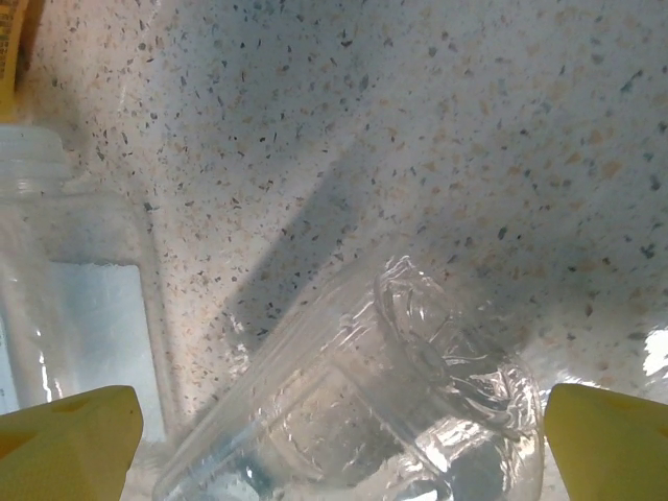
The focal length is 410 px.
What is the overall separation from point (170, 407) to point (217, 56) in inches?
5.80

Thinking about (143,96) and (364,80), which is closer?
(364,80)

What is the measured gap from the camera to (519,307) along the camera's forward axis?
115 mm

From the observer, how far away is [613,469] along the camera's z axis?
0.073m

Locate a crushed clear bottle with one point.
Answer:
[377,407]

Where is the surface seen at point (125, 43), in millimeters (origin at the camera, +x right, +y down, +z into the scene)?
(-78, -79, 150)

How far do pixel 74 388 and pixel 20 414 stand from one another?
0.159m

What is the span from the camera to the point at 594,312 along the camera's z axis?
108 millimetres

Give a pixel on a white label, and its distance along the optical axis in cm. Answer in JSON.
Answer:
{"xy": [73, 304], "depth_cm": 19.5}

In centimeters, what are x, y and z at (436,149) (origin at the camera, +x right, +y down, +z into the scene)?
(2.9, -3.0, 11.5)

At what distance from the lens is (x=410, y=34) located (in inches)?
4.40

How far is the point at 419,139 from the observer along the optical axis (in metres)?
0.117

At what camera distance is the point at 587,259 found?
106 mm

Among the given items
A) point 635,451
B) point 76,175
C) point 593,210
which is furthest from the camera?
point 76,175

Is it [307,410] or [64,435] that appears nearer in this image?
[64,435]

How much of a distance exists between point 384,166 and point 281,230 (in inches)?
1.66

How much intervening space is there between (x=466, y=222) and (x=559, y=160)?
0.028 meters

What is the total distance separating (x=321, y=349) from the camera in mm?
143

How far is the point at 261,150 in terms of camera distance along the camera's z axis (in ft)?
0.451
